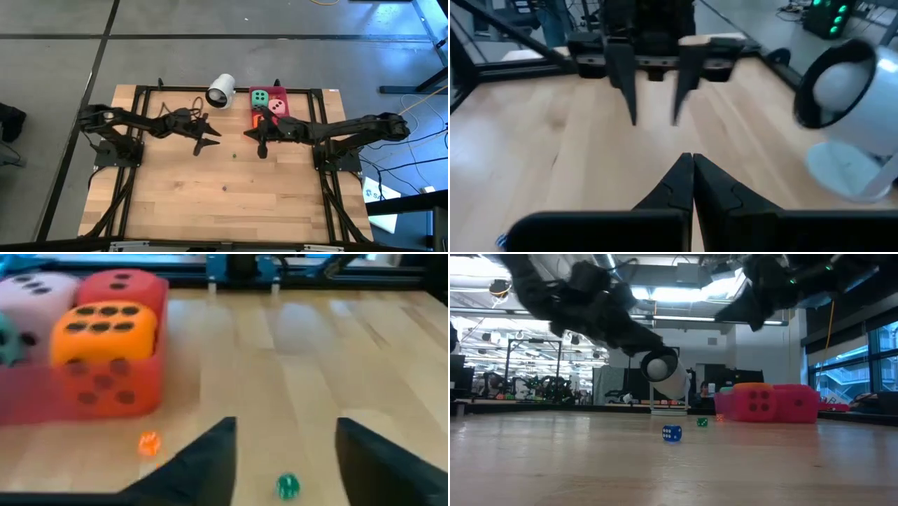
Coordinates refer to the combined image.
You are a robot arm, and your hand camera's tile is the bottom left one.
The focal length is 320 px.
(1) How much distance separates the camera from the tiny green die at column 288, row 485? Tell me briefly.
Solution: Close to 24.2 cm.
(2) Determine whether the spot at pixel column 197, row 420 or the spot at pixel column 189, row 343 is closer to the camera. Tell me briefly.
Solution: The spot at pixel column 197, row 420 sits closer.
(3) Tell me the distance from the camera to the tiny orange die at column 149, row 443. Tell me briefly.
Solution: Roughly 28.1 cm.
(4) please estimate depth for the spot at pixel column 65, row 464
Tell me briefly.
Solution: Depth: 27.3 cm.
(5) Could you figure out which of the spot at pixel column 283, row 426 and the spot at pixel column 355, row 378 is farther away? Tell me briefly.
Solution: The spot at pixel column 355, row 378 sits farther back.
